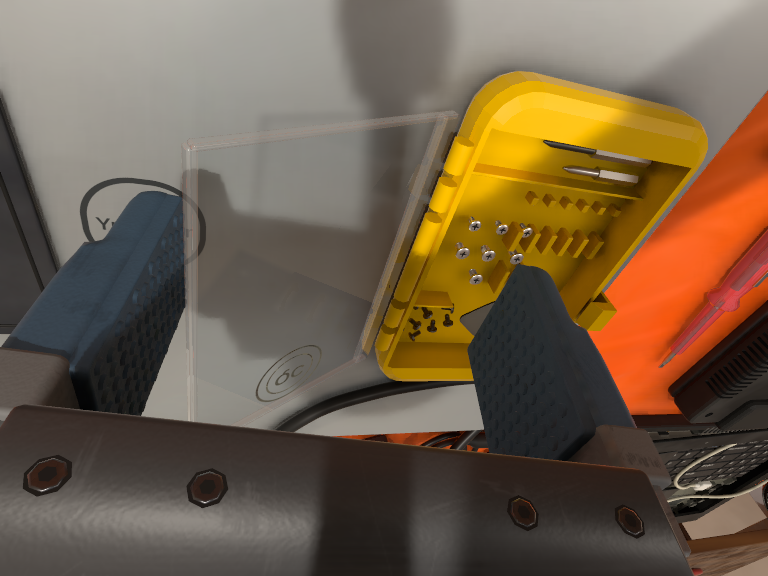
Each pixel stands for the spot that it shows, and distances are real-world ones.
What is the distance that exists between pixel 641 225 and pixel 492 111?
0.079m

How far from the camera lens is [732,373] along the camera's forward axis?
303 millimetres

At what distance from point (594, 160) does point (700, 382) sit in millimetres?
251

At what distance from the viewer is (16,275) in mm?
143

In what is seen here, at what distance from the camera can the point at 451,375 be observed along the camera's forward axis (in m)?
0.206

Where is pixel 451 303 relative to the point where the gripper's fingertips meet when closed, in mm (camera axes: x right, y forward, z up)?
(37, 52, -7)

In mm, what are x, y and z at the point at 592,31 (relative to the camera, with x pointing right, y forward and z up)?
(58, 128, 71)

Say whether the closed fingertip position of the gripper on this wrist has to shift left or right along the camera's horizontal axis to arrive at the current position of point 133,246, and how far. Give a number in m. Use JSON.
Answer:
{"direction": "left", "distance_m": 0.040}

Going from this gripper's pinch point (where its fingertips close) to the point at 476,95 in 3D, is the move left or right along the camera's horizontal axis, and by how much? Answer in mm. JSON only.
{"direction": "right", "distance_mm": 36}

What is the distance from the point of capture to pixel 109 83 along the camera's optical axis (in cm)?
11.4

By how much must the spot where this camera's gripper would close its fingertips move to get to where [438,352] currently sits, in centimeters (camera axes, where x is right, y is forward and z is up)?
(3.5, 7.5, -3.0)

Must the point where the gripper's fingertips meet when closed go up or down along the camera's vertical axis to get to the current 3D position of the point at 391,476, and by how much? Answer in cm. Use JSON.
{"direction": "down", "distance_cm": 2.7}

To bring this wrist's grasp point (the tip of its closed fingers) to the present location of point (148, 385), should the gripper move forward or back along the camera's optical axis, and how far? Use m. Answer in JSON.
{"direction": "back", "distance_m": 0.025}

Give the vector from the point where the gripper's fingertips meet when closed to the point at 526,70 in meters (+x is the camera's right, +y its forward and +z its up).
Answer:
(0.051, 0.001, 0.061)

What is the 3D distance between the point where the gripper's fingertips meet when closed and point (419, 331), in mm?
77

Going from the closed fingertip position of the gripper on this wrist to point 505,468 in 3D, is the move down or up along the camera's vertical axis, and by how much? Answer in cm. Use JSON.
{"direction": "down", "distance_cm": 2.9}

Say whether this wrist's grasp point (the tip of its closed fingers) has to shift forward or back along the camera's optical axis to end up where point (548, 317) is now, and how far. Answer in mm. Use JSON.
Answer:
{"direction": "back", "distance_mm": 18}

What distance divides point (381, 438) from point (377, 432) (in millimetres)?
48

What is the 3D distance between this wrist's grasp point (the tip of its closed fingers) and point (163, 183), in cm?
6.2

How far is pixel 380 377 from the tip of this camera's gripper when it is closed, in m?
0.106
